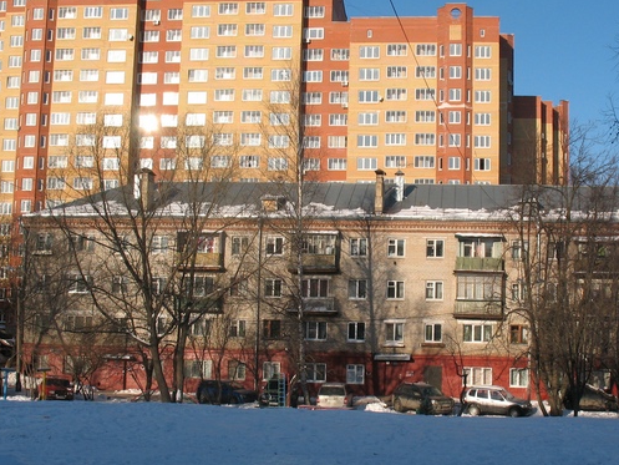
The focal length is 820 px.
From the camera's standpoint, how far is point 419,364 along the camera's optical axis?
49366 mm

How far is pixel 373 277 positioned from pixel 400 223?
12.2ft

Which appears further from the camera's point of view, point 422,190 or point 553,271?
point 422,190

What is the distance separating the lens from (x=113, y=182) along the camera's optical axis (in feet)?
256

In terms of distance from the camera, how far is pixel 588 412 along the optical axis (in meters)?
38.8

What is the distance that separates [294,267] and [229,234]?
5.84m

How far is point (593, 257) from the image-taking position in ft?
112

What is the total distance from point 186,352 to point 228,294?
7804 mm

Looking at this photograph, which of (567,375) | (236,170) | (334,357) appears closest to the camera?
(567,375)

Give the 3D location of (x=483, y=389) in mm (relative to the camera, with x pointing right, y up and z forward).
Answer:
(8531, -7681, 39720)

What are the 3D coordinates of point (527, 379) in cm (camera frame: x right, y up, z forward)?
(1300, -877, 4826)

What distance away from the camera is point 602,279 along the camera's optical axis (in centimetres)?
3430

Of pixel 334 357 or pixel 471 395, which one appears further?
pixel 334 357

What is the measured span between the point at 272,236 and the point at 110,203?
11.1m

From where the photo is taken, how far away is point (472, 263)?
49.4 meters

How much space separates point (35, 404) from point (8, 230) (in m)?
50.7

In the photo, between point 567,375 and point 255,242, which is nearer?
point 567,375

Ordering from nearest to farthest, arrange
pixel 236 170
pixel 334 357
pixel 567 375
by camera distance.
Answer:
pixel 567 375 → pixel 236 170 → pixel 334 357

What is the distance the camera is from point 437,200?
179 feet

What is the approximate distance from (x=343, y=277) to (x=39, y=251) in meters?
18.3

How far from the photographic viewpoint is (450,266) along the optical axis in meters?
50.2

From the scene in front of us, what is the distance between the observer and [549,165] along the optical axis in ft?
139

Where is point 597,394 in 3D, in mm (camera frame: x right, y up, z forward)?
(13947, -7854, 39005)
